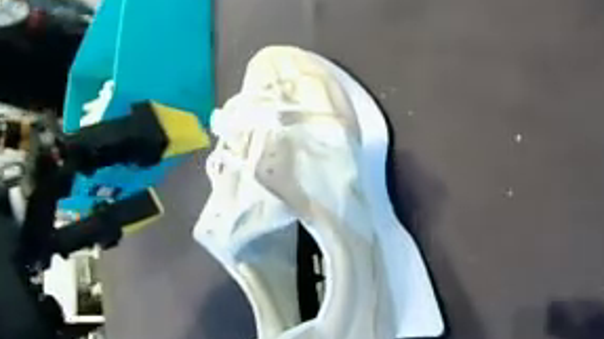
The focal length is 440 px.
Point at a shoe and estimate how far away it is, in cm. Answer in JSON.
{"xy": [314, 232], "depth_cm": 25.5}
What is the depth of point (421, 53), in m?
0.32
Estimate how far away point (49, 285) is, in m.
1.57
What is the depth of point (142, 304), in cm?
66.7
